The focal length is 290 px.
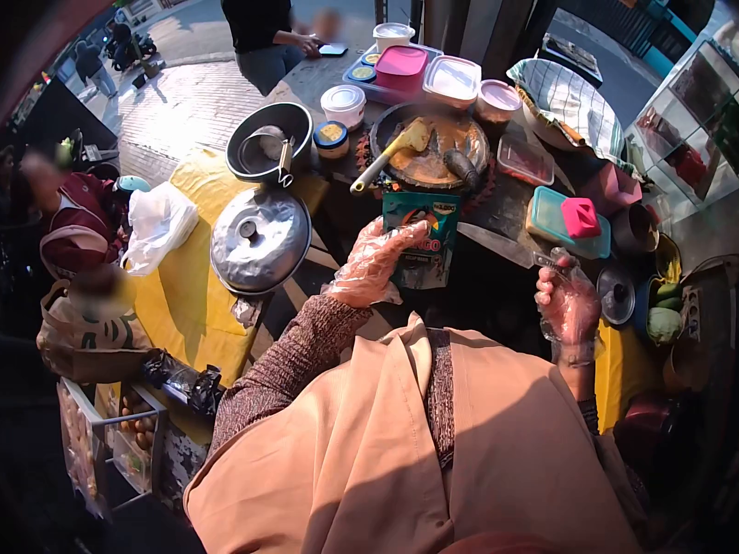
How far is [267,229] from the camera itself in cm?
64.5

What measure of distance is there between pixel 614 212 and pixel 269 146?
102.7cm

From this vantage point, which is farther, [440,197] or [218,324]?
[218,324]

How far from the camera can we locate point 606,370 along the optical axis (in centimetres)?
53.9

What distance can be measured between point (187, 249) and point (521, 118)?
111.1cm

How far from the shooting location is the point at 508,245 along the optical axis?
37.6cm

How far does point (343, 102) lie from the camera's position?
25.20 inches

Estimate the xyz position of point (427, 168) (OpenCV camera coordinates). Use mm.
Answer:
(138, -267, 648)

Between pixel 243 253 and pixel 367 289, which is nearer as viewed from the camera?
pixel 367 289

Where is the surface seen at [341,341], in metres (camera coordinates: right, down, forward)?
(-0.035, 0.078, 0.339)

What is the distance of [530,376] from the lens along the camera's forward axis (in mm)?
249

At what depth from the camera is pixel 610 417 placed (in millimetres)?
500

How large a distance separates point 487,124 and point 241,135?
2.223 feet

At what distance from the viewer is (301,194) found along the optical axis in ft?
2.26

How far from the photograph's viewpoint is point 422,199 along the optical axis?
319mm

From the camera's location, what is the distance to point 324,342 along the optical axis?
0.33m

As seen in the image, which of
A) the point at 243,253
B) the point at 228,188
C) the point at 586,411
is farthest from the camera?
the point at 228,188

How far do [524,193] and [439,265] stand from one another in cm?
51.3

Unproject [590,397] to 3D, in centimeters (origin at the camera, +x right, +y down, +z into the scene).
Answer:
(31.9, 17.5, 29.3)

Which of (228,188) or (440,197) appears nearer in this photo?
(440,197)

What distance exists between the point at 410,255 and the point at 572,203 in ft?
1.69

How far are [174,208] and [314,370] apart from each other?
2.239 ft

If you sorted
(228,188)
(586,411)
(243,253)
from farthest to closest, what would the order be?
(228,188), (243,253), (586,411)
